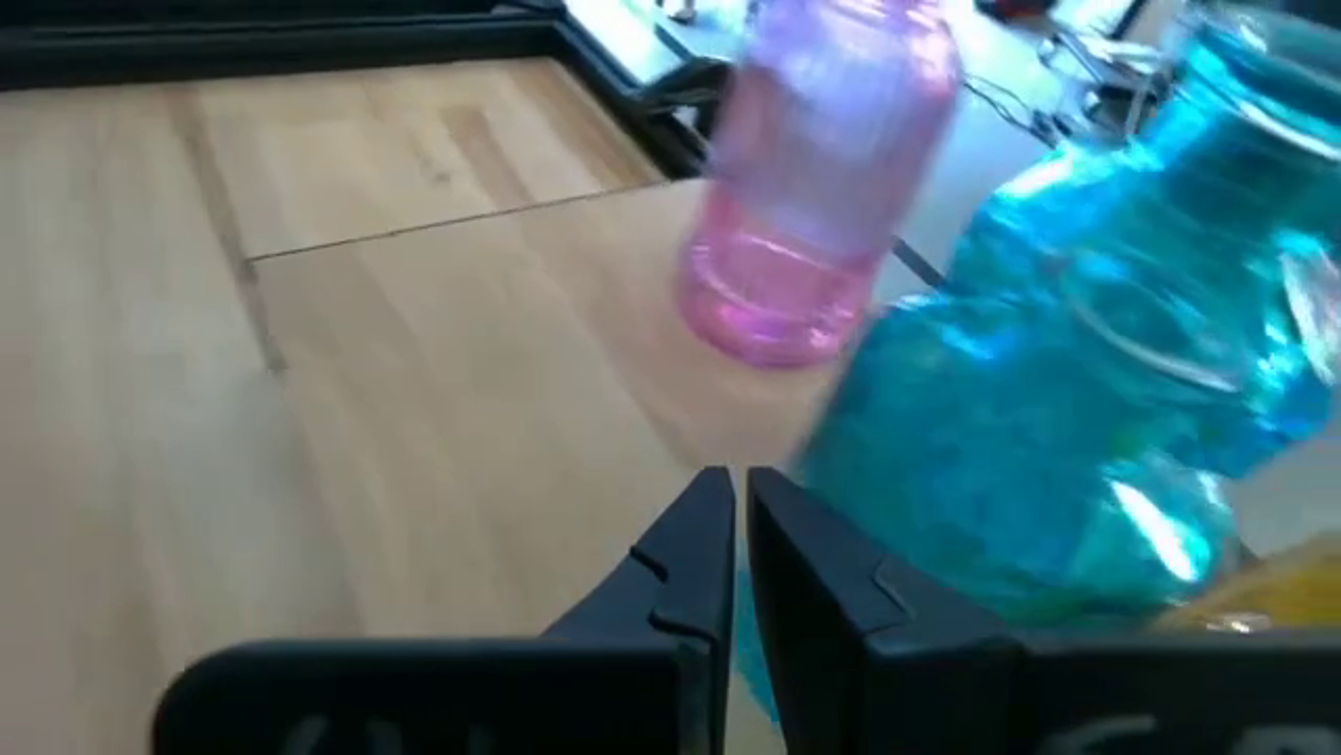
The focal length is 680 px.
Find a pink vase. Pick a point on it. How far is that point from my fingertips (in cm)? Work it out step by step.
Where the fingertips would meet: at (750, 493), depth ≈ 10.9 cm
Pink vase: at (826, 189), depth ≈ 18.1 cm
Forward = object depth − fingertip depth = 18.1 − 10.9 = 7.2 cm
Right of the fingertips ≈ 2.7 cm
Down from the fingertips ≈ -6.9 cm
Straight-line distance = √(forward² + right² + down²) = √(7.2² + 2.7² + (-6.9)²) = 10.3 cm
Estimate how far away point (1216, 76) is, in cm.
11.7
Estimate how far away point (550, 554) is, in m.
0.17
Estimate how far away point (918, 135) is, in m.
0.18
